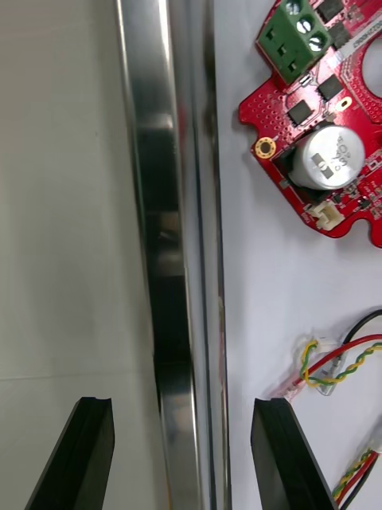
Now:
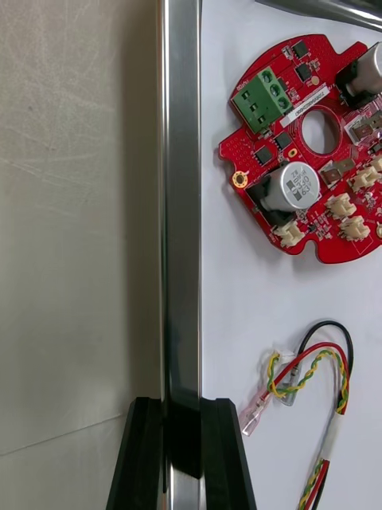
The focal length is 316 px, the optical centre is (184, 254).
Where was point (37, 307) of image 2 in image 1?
out of view
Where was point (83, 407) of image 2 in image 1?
out of view
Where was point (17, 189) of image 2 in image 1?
out of view
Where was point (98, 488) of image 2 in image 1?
out of view
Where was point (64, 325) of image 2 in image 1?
out of view
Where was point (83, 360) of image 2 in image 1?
out of view
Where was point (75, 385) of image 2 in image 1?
out of view
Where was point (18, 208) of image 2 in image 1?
out of view
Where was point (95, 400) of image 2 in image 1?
out of view
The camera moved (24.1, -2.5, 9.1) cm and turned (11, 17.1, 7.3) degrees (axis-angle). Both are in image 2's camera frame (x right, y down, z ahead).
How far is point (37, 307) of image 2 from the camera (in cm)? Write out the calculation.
Same point in image 1: out of view, so can't triangulate
Depth by eye: about 10.2 cm
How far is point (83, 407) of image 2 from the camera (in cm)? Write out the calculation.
Same point in image 1: out of view, so can't triangulate
Depth by eye: about 11.2 cm
